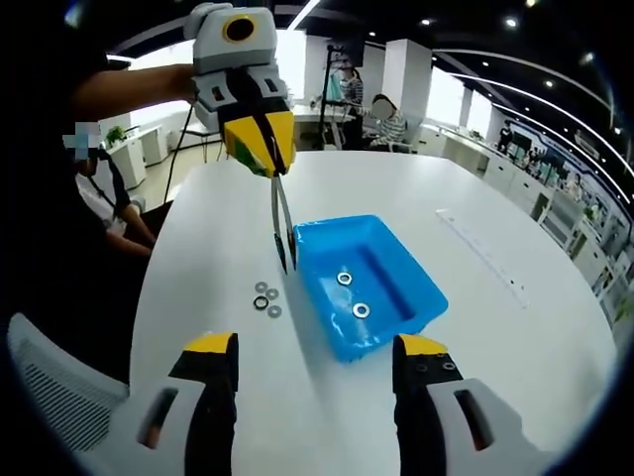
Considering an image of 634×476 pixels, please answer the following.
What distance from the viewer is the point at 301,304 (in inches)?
9.15

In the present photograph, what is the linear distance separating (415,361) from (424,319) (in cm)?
7.2

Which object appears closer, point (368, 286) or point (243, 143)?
point (243, 143)

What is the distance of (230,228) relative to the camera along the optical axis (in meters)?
0.332

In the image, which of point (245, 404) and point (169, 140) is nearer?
point (245, 404)

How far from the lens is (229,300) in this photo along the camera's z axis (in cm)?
22.7

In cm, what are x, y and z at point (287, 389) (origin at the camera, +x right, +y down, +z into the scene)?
(-2.8, 13.4, 15.7)

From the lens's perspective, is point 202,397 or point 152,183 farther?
point 152,183

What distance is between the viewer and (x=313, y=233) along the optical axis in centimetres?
27.2

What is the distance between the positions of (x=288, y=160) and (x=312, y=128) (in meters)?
2.754

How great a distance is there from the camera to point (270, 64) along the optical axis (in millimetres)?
145

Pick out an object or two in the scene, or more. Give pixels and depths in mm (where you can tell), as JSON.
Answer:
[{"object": "tweezers", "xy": [275, 215]}, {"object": "container", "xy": [390, 272], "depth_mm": 261}]

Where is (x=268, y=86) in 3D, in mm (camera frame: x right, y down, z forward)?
(-41, -129, 136)

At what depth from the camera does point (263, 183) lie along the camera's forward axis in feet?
1.535

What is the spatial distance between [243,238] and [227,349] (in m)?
0.221

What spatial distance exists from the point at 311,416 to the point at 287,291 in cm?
14.7

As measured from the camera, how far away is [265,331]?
7.95 inches

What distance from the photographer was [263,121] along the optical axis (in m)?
0.126
